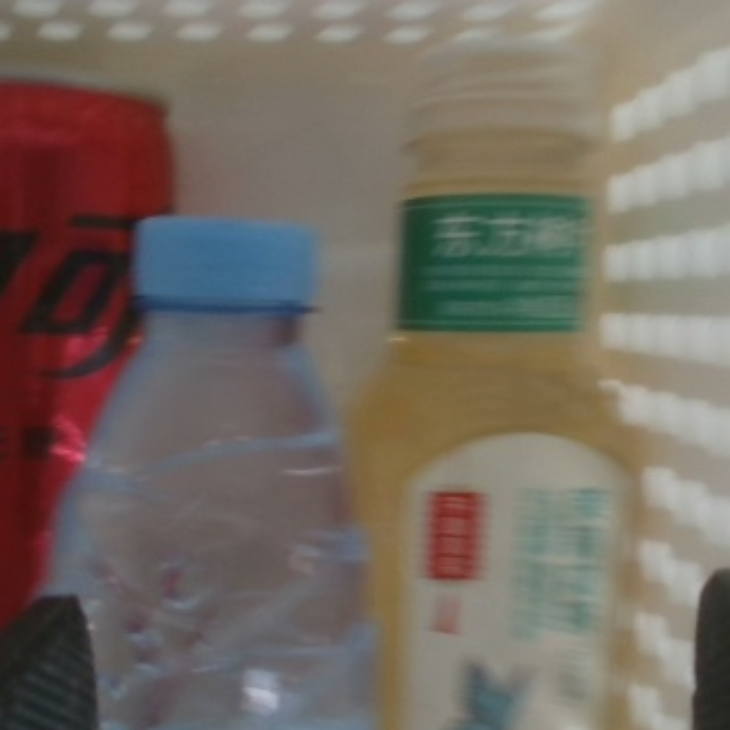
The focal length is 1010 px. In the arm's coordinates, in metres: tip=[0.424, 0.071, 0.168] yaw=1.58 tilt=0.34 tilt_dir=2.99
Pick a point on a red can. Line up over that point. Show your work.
Red can: at (25, 314)
Where the gripper would land: (374, 554)
Offset right in the image ≈ -0.070 m
Offset up in the image ≈ 0.049 m
Image right, in the arm's axes = (cos(yaw), sin(yaw)) = (cos(1.58), sin(1.58)) = (-0.009, 1.000)
Image up, in the arm's axes = (-sin(yaw), cos(yaw)) = (-1.000, -0.009)
Move = offset right × image right + offset up × image up = -0.070 × (-0.009, 1.000) + 0.049 × (-1.000, -0.009) = (-0.048, -0.070) m
New position = tip + move = (0.424, 0.071) + (-0.048, -0.070) = (0.376, 0.001) m
Distance to move = √((-0.048)² + (-0.070)²) = 0.085 m
Lined up already (within 0.02 m)? 0.085 ≥ 0.02, so no
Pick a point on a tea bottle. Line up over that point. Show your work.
Tea bottle: at (498, 493)
Where the gripper would land: (374, 554)
Offset right in the image ≈ 0.025 m
Offset up in the image ≈ 0.010 m
Image right, in the arm's axes = (cos(yaw), sin(yaw)) = (cos(1.58), sin(1.58)) = (-0.009, 1.000)
Image up, in the arm's axes = (-sin(yaw), cos(yaw)) = (-1.000, -0.009)
Move = offset right × image right + offset up × image up = 0.025 × (-0.009, 1.000) + 0.010 × (-1.000, -0.009) = (-0.010, 0.025) m
New position = tip + move = (0.424, 0.071) + (-0.010, 0.025) = (0.414, 0.096) m
Distance to move = √((-0.010)² + 0.025²) = 0.027 m
Lined up already (within 0.02 m)? 0.027 ≥ 0.02, so no
